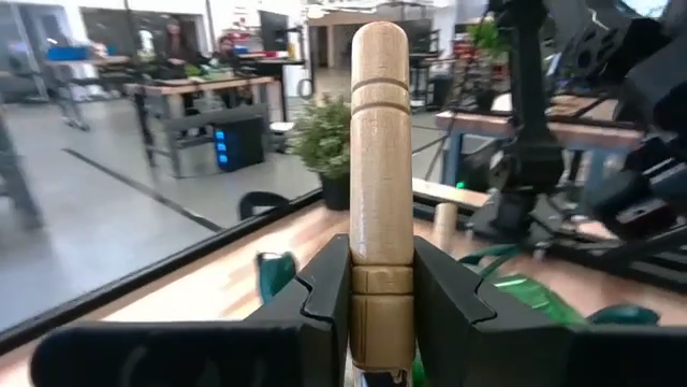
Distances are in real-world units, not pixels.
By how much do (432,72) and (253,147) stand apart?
2735 millimetres

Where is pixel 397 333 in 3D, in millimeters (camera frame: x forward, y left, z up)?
(85, -13, -34)

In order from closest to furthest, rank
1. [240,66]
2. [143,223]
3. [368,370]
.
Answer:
[368,370] < [143,223] < [240,66]

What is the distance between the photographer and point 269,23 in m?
3.688

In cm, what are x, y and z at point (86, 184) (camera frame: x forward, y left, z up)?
(319.9, 241.2, 10.7)

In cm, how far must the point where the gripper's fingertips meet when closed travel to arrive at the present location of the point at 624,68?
36.0

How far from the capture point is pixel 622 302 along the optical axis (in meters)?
0.428

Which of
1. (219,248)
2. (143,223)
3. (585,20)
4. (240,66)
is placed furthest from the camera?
(240,66)

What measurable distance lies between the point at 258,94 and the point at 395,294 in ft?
12.897

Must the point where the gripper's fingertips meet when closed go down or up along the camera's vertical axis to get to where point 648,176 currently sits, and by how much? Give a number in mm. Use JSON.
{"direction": "up", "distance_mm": 33}

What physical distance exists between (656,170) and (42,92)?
5.335 metres

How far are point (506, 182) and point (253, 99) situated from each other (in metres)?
3.538

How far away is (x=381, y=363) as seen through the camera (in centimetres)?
8.4

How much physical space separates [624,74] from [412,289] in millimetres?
371

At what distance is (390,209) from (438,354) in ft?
0.119

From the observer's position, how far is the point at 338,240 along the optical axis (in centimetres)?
10.2

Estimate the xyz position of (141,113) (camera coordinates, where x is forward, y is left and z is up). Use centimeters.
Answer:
(336.6, 199.7, 80.5)

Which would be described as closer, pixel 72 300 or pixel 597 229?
pixel 72 300

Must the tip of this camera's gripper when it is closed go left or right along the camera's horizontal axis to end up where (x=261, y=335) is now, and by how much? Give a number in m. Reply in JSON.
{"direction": "left", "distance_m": 0.019}

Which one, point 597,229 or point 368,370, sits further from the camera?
point 597,229

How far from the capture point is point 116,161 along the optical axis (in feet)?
12.310

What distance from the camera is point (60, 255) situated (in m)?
2.144

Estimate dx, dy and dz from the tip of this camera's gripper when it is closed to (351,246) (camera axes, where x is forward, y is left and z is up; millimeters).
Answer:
(-16, 9, 5)

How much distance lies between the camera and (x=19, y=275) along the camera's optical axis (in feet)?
6.420

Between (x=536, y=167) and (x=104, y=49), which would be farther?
(x=104, y=49)

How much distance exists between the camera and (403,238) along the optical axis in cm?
9.0

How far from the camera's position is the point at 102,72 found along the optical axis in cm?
384.6
